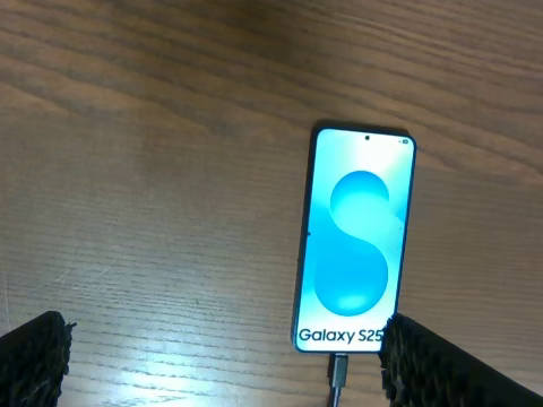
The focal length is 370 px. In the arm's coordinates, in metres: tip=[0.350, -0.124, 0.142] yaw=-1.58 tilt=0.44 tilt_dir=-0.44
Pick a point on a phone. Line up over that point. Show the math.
Phone: pixel (363, 154)
Going straight down, the gripper lands at: (182, 240)
Offset right in the picture: about 0.121 m
Offset up in the picture: about 0.059 m
Picture right, in the arm's axes = (cos(yaw), sin(yaw)) = (cos(-1.58), sin(-1.58)) = (-0.009, -1.000)
Picture up, in the arm's axes = (-sin(yaw), cos(yaw)) = (1.000, -0.009)
Move = offset right * picture right + offset up * picture up = 0.121 * (-0.009, -1.000) + 0.059 * (1.000, -0.009) = (0.058, -0.122) m
Goal = tip + move = (0.350, -0.124) + (0.058, -0.122) = (0.408, -0.246) m
Distance to move = sqrt(0.058^2 + (-0.122)^2) = 0.135 m
Already lined up (within 0.02 m)? 0.135 >= 0.02, so no
